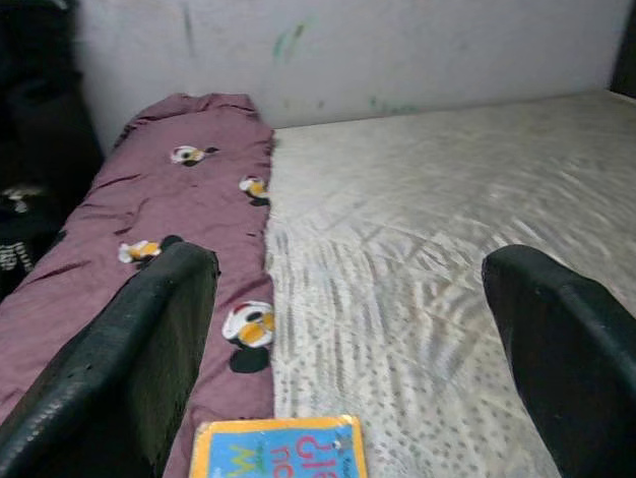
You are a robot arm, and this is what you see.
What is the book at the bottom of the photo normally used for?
Reading

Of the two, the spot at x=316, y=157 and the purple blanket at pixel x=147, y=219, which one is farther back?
Of the pair the spot at x=316, y=157 and the purple blanket at pixel x=147, y=219, the one farther out is the spot at x=316, y=157.

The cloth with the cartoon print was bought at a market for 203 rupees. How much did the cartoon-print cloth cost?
The cartoon-print cloth cost 203 rupees.

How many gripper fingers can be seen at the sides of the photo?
Two

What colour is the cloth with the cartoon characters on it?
The cloth is a dusty purple.

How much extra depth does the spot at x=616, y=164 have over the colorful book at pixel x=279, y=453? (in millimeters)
Subtracting the depth of the colorful book at pixel x=279, y=453 from that of the spot at x=616, y=164 gives 527 mm.

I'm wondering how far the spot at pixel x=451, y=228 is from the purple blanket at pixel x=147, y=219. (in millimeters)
The segment joining the purple blanket at pixel x=147, y=219 and the spot at pixel x=451, y=228 has a length of 626 mm.

